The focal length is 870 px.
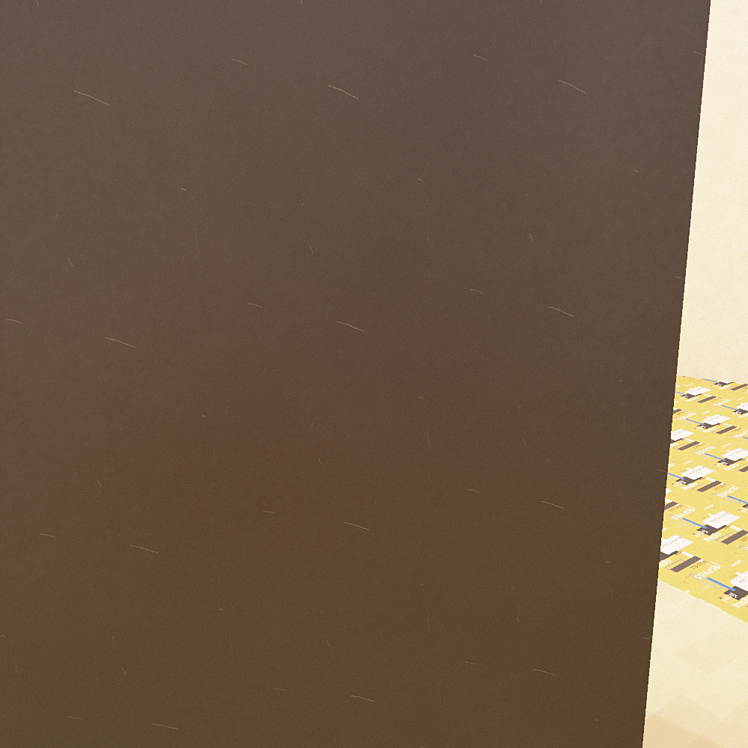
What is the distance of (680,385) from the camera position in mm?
3066

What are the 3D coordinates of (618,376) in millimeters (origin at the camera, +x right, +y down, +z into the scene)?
(92, 1, 331)

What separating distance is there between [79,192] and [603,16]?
18.0 centimetres

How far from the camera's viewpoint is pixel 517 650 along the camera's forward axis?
1.185ft

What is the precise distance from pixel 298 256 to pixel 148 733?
195mm

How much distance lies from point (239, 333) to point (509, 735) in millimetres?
212

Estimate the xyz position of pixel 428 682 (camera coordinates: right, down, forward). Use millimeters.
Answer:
(23, 126, 358)

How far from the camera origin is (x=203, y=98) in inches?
10.78

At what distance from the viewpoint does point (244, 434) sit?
1.018ft

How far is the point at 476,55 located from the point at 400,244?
6.6cm

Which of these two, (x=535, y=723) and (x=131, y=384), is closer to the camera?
(x=131, y=384)

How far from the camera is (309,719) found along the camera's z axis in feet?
1.157

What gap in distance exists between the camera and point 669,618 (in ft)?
2.086

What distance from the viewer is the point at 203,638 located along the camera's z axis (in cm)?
33.2

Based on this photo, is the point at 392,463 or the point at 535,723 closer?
the point at 392,463

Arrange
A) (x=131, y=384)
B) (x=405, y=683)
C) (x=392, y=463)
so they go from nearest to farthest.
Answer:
(x=131, y=384) < (x=392, y=463) < (x=405, y=683)

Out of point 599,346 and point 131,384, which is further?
point 599,346

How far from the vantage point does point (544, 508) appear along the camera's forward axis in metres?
0.343

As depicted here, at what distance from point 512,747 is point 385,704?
0.064 metres

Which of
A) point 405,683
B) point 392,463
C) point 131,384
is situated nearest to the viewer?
point 131,384

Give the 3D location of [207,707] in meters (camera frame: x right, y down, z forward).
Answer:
(-0.065, 0.130, 0.342)

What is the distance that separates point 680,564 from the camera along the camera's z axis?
193.8 cm

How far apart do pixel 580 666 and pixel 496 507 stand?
0.289 feet
